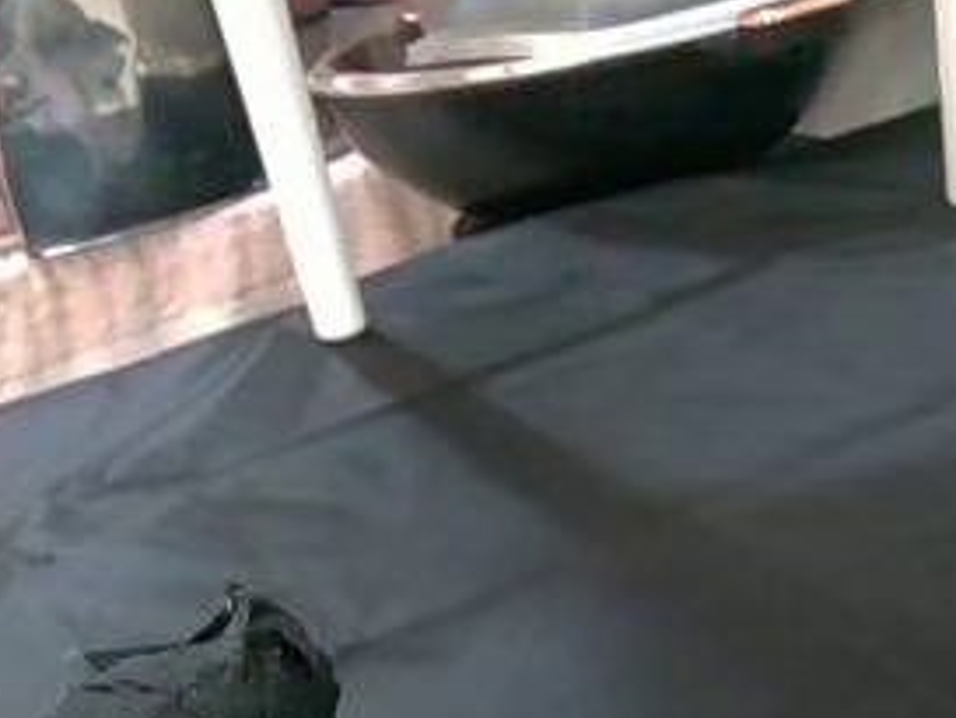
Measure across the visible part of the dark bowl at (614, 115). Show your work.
True size ~ 27.7 cm
Edges: (343, 131), (805, 105)
Apparent size = sqrt((805 - 343)**2 + (131 - 105)**2) = 463 px
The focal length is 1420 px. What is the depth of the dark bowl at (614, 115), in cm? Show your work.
Depth = focal length * true size / apparent size = 1420 * 27.7 / 463 = 85.0 cm
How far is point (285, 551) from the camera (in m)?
0.484
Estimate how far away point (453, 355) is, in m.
0.622
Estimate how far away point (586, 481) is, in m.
0.488
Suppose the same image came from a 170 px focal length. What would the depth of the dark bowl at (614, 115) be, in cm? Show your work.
Depth = focal length * true size / apparent size = 170 * 27.7 / 463 = 10.2 cm
